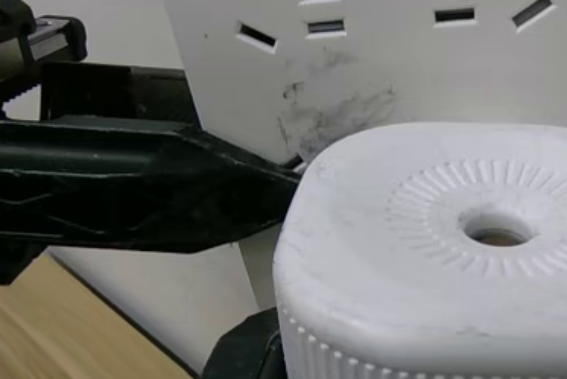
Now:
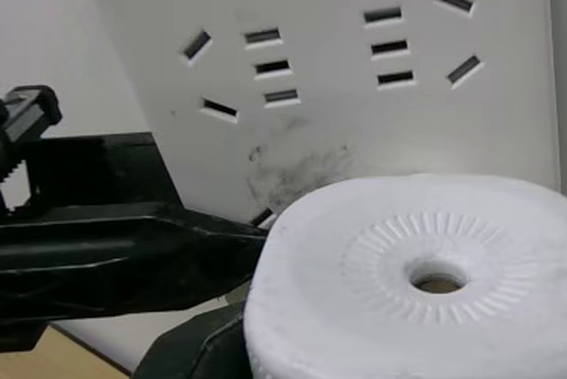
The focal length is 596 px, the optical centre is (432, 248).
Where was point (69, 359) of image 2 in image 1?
[76, 299]
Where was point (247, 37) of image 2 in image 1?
out of view
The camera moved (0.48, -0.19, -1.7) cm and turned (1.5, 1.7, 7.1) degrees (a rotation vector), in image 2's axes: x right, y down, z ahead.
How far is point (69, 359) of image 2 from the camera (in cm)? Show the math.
Same point in image 1: (76, 299)
Lens distortion: small
With the camera's turn undone = (76, 299) rotated by (-1.5, -1.7, -7.1) degrees = (61, 362)
Disparity in x = 61 - 69 = -8 px, too small to triangulate
Estimated depth ~ 48.2 cm
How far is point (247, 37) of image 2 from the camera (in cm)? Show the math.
Same point in image 1: out of view, so can't triangulate
Estimated depth ~ 11.1 cm
